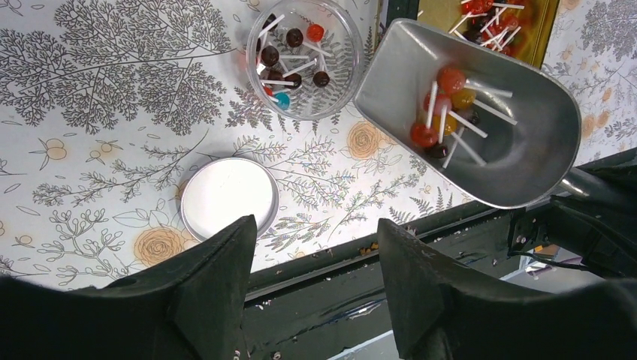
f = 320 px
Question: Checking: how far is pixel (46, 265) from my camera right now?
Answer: The estimated depth of pixel (46, 265) from the camera is 24.6 cm.

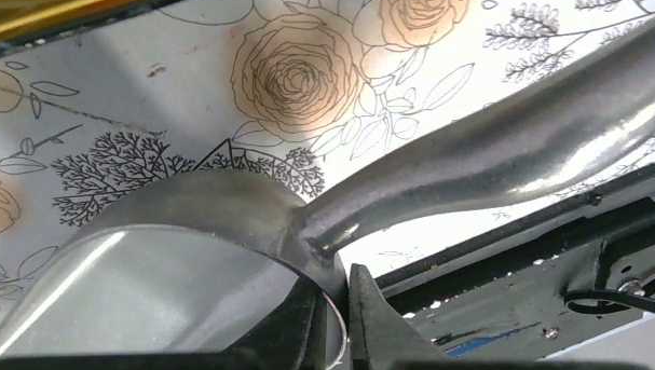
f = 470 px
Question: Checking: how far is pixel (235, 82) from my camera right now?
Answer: The estimated depth of pixel (235, 82) from the camera is 13.5 cm.

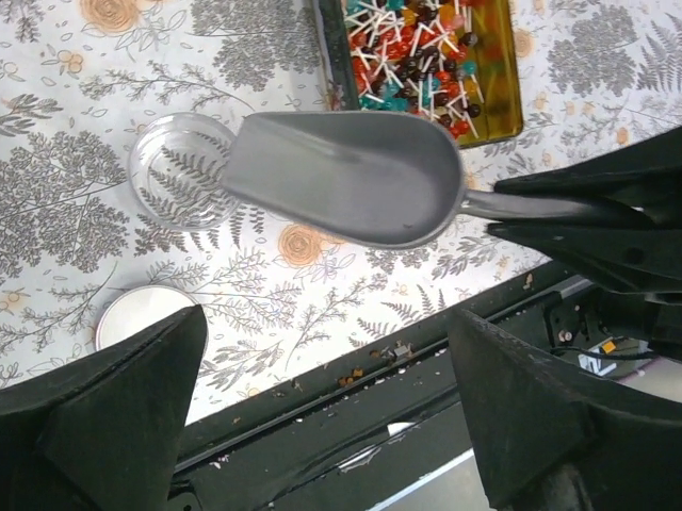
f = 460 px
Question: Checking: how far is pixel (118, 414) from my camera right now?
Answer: The estimated depth of pixel (118, 414) from the camera is 8.9 cm.

